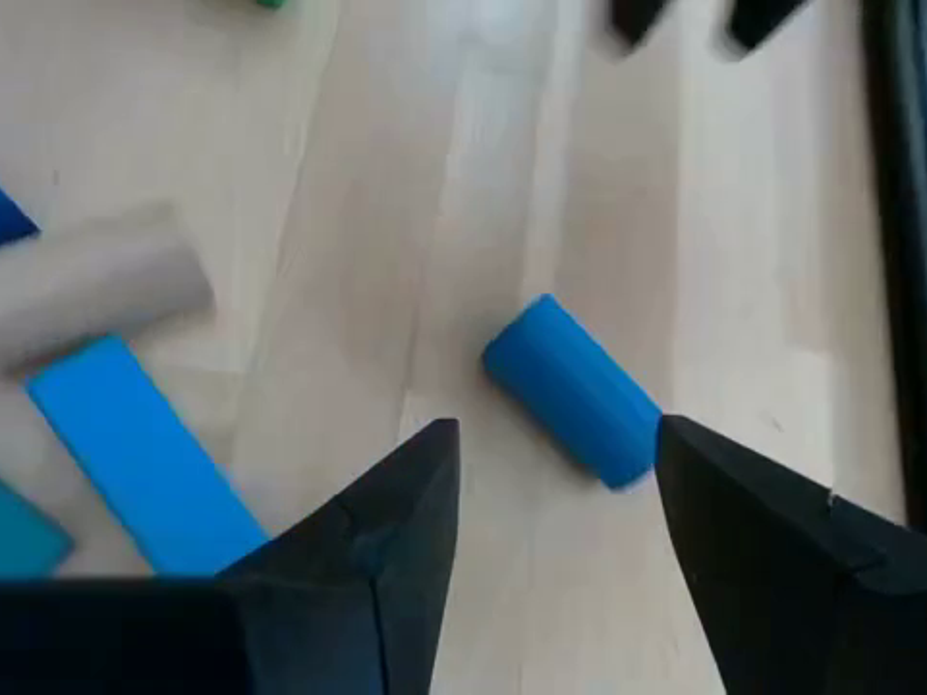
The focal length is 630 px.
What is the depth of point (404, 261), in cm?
21.4
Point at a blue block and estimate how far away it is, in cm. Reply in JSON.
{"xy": [155, 475], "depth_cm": 16.4}
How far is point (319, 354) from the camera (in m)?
0.20
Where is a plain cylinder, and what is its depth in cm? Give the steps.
Location: (53, 290)
Opposite edges: (46, 236), (80, 343)
Size in pixels = √((80 − 46)² + (343 − 236)²) = 112 px
True size ≈ 2.9 cm
Distance from the camera = focal length × true size / size in pixels = 630 × 2.9 / 112 = 16.3 cm
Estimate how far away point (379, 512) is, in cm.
7.1
